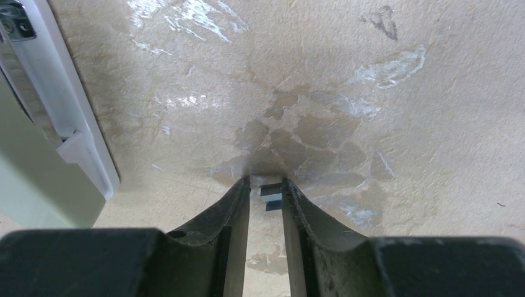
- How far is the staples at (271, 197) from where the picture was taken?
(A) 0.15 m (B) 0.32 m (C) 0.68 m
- (A) 0.15 m
